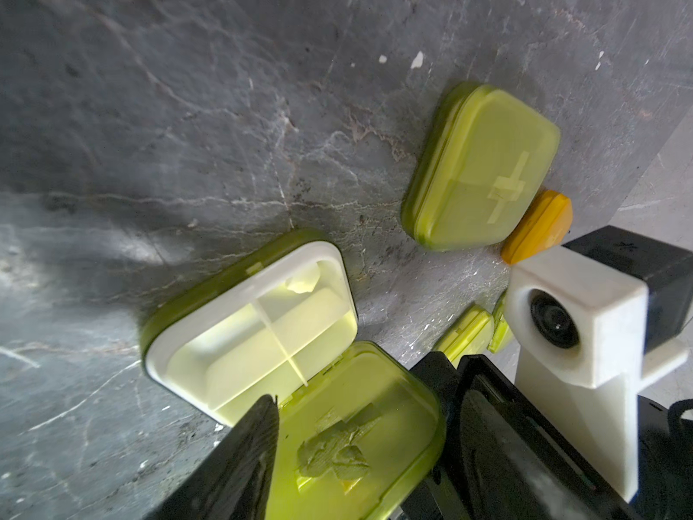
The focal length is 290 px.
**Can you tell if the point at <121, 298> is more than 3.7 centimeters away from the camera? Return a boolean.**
True

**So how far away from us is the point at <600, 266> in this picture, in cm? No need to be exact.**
8 centimeters.

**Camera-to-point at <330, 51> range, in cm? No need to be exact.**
8 centimeters.

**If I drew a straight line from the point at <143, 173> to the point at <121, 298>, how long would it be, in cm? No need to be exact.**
4 centimeters.

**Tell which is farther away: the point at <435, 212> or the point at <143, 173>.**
The point at <435, 212>.

